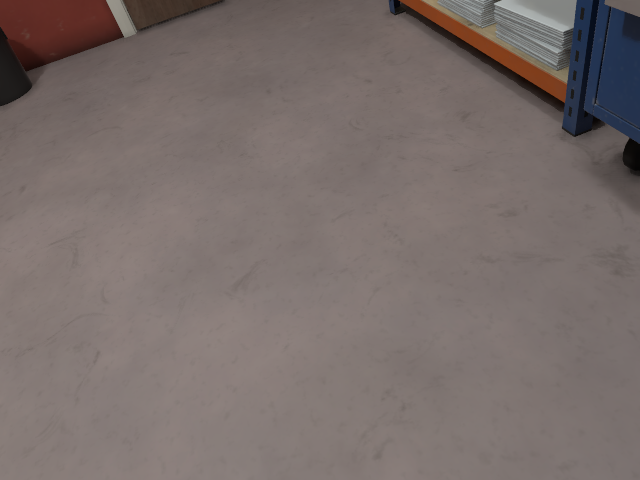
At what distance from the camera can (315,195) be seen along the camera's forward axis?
1.065 meters

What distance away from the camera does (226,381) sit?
78.4 centimetres

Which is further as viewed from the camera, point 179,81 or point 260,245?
point 179,81

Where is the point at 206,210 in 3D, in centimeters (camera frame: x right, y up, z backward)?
(-24.9, 6.5, -111.5)

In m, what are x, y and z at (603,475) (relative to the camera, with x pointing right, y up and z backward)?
(0.322, -0.268, -0.578)

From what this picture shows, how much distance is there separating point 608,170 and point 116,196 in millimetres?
1068

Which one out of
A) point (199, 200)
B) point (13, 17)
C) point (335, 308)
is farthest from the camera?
point (13, 17)

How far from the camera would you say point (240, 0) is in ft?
6.953

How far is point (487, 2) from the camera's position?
1177 millimetres

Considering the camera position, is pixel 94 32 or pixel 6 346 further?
pixel 94 32

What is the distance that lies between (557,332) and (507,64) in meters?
0.678

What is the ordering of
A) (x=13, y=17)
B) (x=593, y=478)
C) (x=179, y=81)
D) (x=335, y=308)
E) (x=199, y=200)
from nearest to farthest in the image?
(x=593, y=478) → (x=335, y=308) → (x=199, y=200) → (x=179, y=81) → (x=13, y=17)

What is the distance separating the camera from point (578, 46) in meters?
0.902

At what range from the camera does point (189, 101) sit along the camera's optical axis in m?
1.531

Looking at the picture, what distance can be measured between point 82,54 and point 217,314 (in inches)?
66.40

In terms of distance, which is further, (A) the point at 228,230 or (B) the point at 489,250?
(A) the point at 228,230

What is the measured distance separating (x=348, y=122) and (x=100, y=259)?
0.648 m

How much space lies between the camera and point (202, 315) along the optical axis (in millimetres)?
894

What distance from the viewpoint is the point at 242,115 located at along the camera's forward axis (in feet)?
4.565

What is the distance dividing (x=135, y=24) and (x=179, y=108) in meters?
0.852

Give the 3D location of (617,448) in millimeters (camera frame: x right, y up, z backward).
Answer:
(348, -244, -594)

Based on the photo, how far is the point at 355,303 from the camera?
32.91 inches

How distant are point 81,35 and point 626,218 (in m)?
2.081
